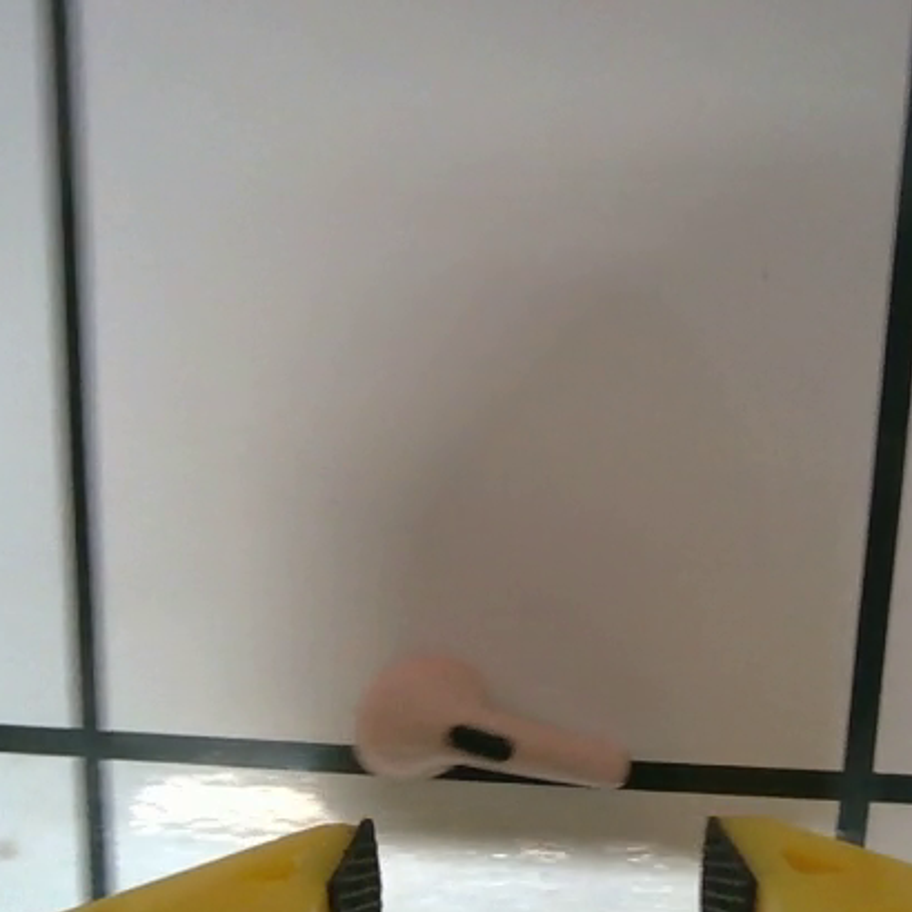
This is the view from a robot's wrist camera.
<question>Measured from the white tiles, is the pink earbud up or down in the camera frame?</question>
<answer>down</answer>
<question>After the gripper moves 0.77 inches in its pointing direction, are the fingertips beyond the point level with the white tiles? Reply YES or NO.</question>
<answer>NO</answer>
